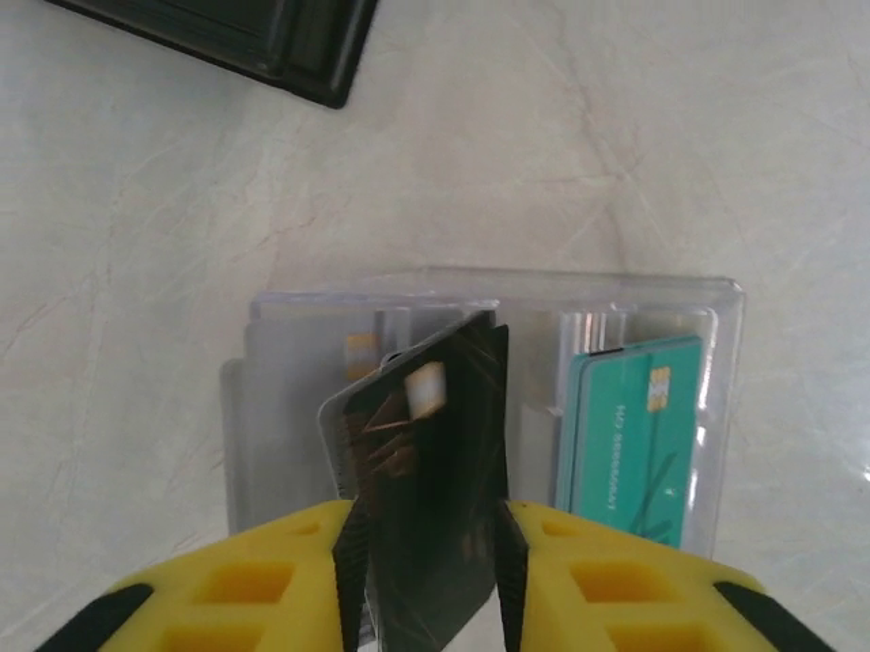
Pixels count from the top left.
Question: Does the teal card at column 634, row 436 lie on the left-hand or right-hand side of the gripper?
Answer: right

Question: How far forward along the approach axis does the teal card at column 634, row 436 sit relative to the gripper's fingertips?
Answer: 37 millimeters

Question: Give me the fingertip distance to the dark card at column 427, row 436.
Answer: 30 millimeters

